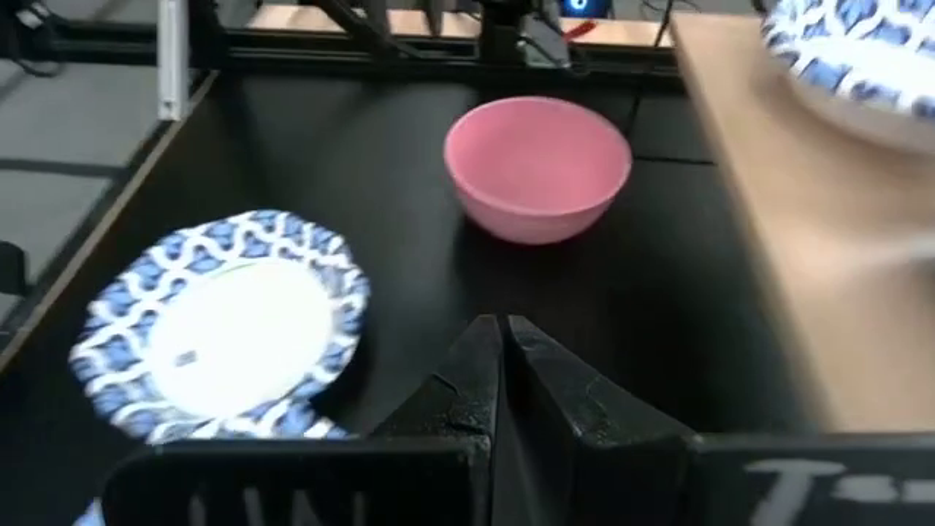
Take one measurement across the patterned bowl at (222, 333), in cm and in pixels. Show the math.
Physical size ~ 17.6 cm
Edge pixels: (85, 331), (360, 321)
Size in the image = sqrt((360 - 85)**2 + (331 - 321)**2) = 275 px
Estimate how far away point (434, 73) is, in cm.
60.8
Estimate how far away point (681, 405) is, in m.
0.327
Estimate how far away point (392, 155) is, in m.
0.501
